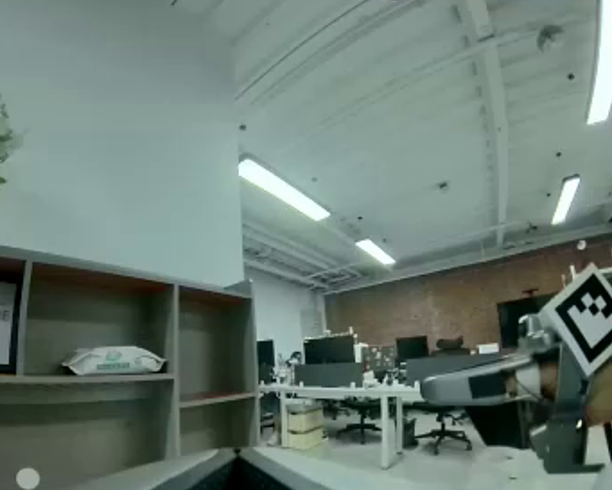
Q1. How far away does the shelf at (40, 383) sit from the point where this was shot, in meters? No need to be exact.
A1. The shelf at (40, 383) sits about 0.26 meters away.

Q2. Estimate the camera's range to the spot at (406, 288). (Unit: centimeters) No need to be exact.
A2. 570 centimeters from the camera.

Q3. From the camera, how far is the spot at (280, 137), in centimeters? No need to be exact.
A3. 241 centimeters.

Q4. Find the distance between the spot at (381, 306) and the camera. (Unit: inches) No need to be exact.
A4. The camera is 229 inches from the spot at (381, 306).

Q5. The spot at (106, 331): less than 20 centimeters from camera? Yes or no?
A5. No.

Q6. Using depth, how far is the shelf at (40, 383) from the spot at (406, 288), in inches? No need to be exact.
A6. My estimate is 238 inches.

